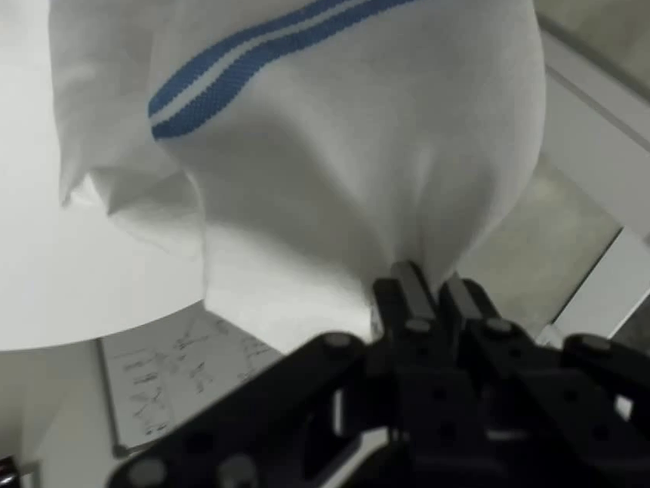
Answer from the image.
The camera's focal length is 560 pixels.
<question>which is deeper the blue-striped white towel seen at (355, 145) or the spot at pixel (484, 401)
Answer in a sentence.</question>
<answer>The blue-striped white towel seen at (355, 145) is further.</answer>
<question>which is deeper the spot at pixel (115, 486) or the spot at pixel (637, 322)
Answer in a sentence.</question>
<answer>The spot at pixel (637, 322) is further.</answer>
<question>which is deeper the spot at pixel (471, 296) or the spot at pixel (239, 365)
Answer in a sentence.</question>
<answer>The spot at pixel (239, 365) is further.</answer>
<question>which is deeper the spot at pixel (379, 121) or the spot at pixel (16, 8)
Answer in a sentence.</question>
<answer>The spot at pixel (16, 8) is further.</answer>
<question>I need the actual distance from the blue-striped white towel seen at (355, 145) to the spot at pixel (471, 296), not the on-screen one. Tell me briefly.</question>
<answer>Roughly 5.7 centimetres.</answer>
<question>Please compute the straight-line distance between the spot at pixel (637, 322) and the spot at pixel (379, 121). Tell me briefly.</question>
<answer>About 307.4 centimetres.</answer>
